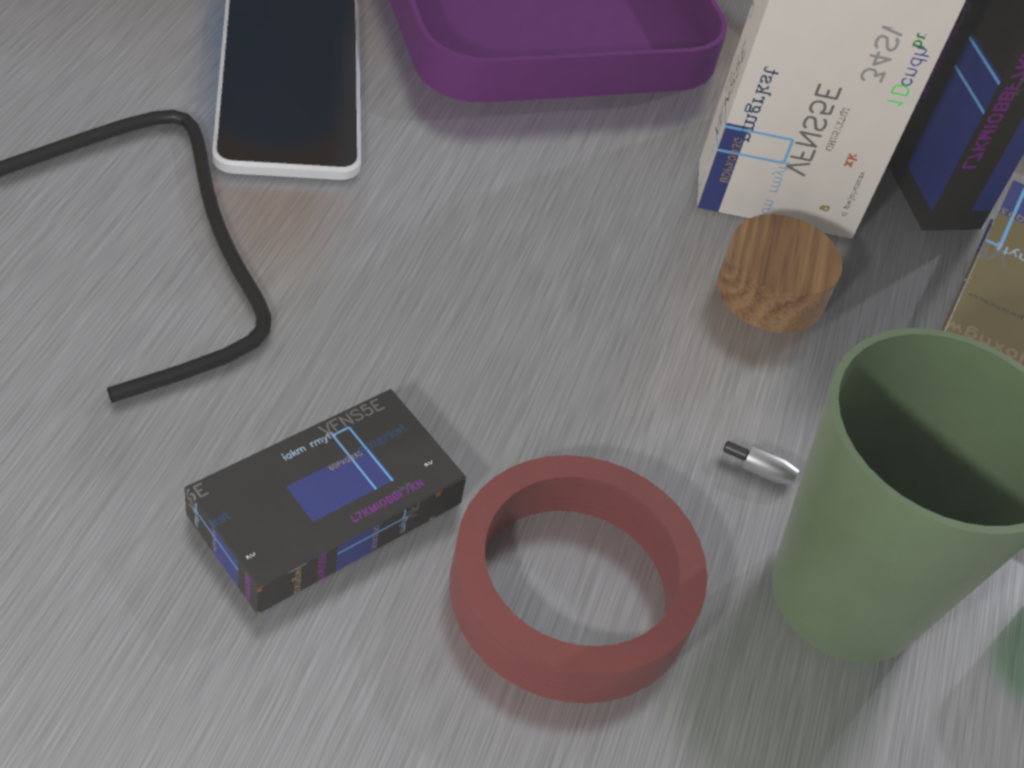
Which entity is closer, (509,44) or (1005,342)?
(1005,342)

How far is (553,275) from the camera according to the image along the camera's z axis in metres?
0.643

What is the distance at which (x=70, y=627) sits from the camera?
0.488 m

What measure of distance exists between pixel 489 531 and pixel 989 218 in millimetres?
362

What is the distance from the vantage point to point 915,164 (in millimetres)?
709

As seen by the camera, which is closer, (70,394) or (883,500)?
(883,500)

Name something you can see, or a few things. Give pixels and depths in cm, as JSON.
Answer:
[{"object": "cylinder", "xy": [779, 273], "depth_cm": 62.9}]

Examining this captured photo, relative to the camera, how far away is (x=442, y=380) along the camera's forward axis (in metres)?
0.591

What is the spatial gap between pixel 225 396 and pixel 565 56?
0.903 feet

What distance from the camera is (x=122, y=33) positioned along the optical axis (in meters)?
0.711

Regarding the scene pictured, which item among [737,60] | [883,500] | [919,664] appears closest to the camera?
[883,500]

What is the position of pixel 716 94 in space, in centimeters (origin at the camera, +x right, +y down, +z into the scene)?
(11.5, -16.3, 75.7)

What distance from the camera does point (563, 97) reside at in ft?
2.405

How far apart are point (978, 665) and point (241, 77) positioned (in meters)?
0.451

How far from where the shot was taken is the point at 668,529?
528 mm

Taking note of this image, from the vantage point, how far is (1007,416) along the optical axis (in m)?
0.498

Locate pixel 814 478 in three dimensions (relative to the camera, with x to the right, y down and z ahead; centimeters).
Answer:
(10.9, 3.4, 48.3)

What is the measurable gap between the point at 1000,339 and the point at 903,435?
125 mm
